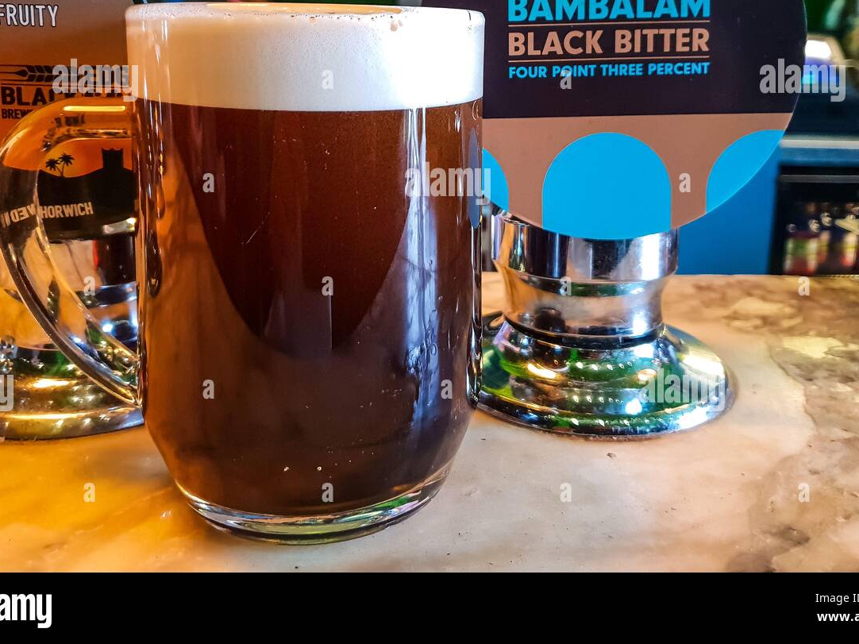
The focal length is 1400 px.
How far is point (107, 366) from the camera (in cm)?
35.7
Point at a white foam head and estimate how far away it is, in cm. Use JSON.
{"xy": [306, 55], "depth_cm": 32.8}
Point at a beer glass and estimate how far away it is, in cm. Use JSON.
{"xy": [283, 256], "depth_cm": 33.3}
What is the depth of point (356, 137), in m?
0.332
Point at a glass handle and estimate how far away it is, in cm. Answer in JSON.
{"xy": [37, 247], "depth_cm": 35.2}
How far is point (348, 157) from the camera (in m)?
0.332
